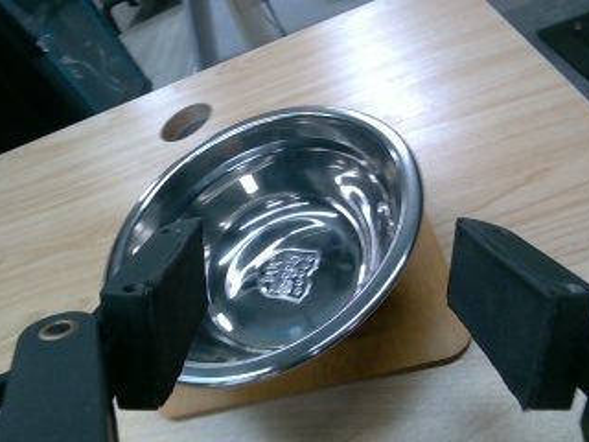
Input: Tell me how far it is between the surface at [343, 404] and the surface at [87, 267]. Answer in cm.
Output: A straight line from the surface at [343, 404] to the surface at [87, 267] would be 19.6cm long.
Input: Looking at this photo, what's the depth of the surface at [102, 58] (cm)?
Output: The surface at [102, 58] sits 168.4cm from the camera.
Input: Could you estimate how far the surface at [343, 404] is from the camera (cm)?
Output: From the lens, the surface at [343, 404] is about 15.2cm away.
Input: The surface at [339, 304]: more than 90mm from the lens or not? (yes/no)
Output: Yes
